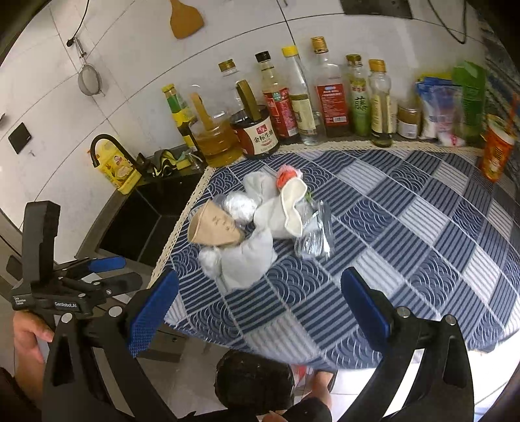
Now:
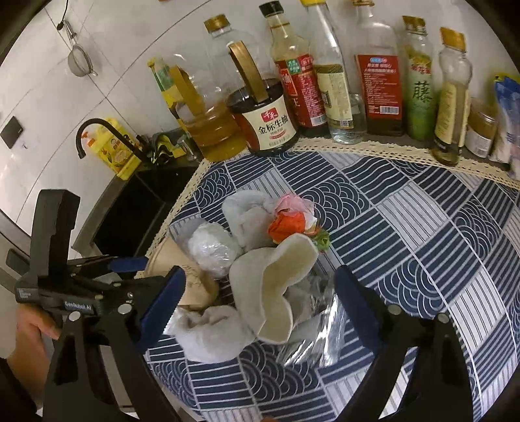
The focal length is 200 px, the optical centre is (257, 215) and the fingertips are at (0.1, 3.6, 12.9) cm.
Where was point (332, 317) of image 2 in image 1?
[322, 216]
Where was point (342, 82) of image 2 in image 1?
[308, 105]
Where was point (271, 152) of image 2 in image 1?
[262, 155]
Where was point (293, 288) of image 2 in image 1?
[298, 203]
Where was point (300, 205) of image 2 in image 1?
[293, 169]
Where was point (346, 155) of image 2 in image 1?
[313, 151]
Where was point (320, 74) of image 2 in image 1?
[294, 101]
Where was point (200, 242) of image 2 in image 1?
[232, 200]
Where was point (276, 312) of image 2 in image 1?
[292, 216]
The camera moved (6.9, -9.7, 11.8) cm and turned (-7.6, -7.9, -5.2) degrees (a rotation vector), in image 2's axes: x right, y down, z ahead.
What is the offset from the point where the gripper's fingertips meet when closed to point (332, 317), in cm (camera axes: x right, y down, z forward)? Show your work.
Same point in image 1: (322, 216)
Lens distortion: too large to triangulate
Estimated depth ≈ 12.2 cm
Right of the camera ≈ 5.3 cm
Down from the camera ≈ 7.3 cm
Offset = (right, down, depth) - fingertips = (5.3, 7.3, 12.2) - (0.1, 3.6, 12.9) = (5.2, 3.7, -0.7) cm
Between the fingers? no
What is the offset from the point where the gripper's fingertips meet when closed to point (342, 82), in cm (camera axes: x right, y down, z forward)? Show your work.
Same point in image 1: (308, 105)
Lens distortion: too large to triangulate
Estimated depth ≈ 19.8 cm
Right of the camera ≈ 10.9 cm
Down from the camera ≈ -17.2 cm
Offset = (right, down, depth) - fingertips = (10.9, -17.2, 19.8) - (0.1, 3.6, 12.9) = (10.8, -20.8, 6.9) cm
Between the fingers? no
